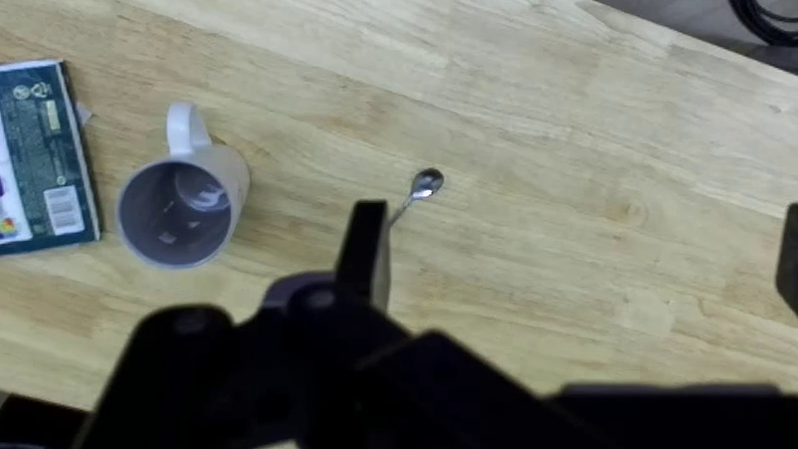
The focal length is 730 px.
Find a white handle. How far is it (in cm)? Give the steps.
Location: (185, 125)
Edges: (182, 102), (191, 153)
Span in the image = √((191 − 182)² + (153 − 102)²) = 52 px
Actual span ≈ 3.9 cm
Distance from the camera = focal length × actual span ÷ span in the image = 730 × 3.9 ÷ 52 = 54.8 cm
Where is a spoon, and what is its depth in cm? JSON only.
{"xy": [429, 180], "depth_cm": 67.4}
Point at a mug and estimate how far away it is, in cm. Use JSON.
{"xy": [181, 200], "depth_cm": 64.8}
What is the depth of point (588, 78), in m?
0.679
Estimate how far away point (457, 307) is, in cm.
70.6
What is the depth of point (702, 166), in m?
0.706
